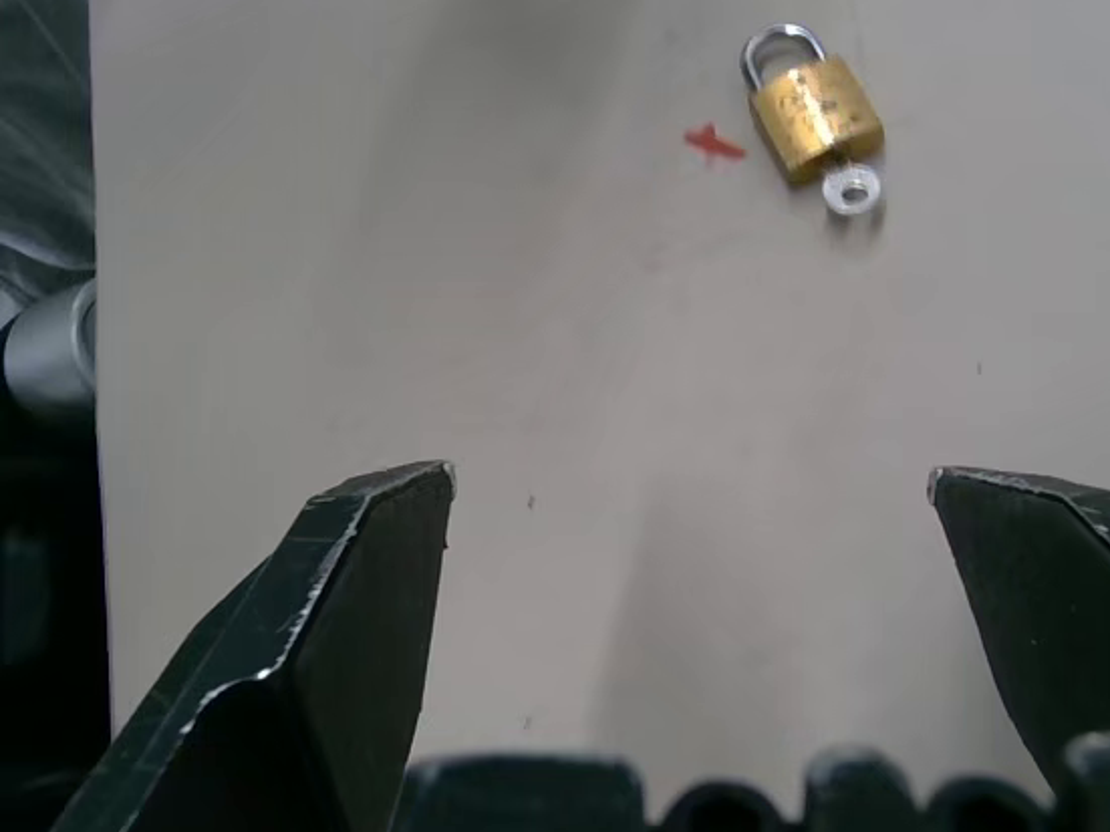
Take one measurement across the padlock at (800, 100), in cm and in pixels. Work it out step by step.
Physical size ≈ 2.2 cm
Opposite edges: (759, 123), (851, 74)
Size in pixels = √((851 − 759)² + (123 − 74)²) = 104 px
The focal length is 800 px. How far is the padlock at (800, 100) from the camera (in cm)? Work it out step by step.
Distance = focal length × physical size ÷ size in pixels = 800 × 2.2 ÷ 104 = 16.9 cm
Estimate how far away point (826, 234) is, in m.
0.17
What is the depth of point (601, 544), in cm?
15.6
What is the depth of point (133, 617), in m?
0.17
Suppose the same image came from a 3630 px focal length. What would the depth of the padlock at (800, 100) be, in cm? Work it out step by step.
Distance = focal length × physical size ÷ size in pixels = 3630 × 2.2 ÷ 104 = 76.8 cm
